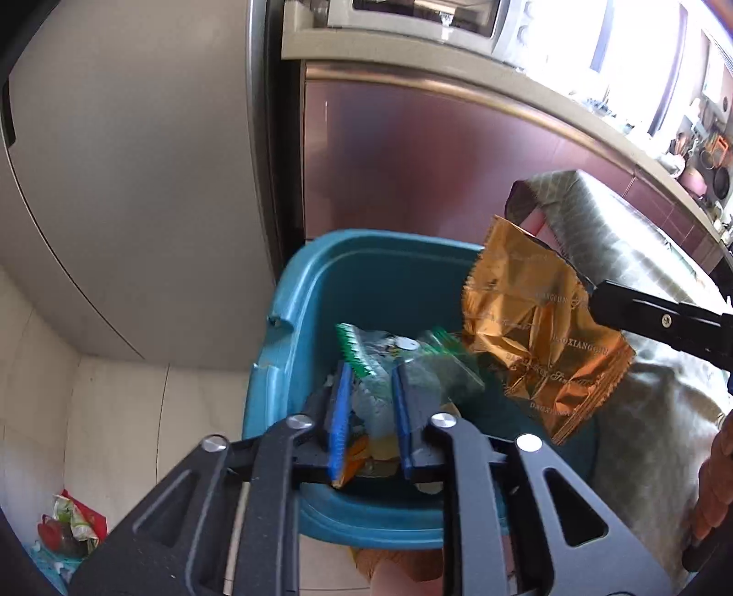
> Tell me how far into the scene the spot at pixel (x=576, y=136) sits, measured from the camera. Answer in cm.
Approximately 33.6 centimetres
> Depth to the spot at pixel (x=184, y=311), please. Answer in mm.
Approximately 494 millimetres
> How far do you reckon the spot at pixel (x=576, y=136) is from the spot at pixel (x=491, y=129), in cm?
Approximately 18.0 centimetres
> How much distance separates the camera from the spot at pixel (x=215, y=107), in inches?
Approximately 8.6 inches
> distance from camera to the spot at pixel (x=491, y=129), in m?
Approximately 0.348 metres
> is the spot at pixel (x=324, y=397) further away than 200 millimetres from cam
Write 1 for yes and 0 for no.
0
